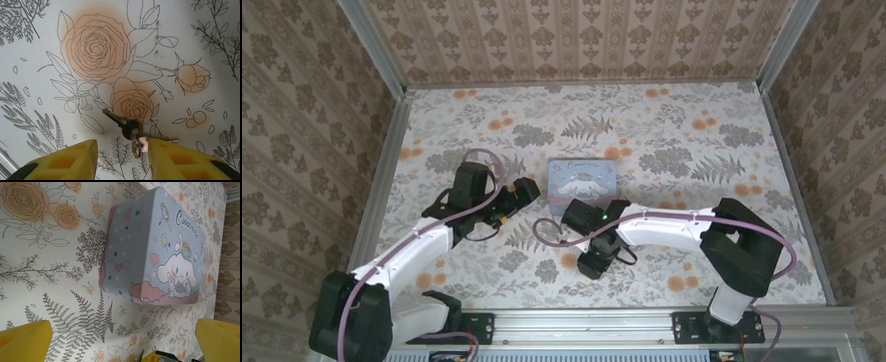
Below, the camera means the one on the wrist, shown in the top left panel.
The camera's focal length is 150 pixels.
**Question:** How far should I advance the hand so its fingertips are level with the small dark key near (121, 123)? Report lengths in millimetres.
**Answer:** 9 millimetres

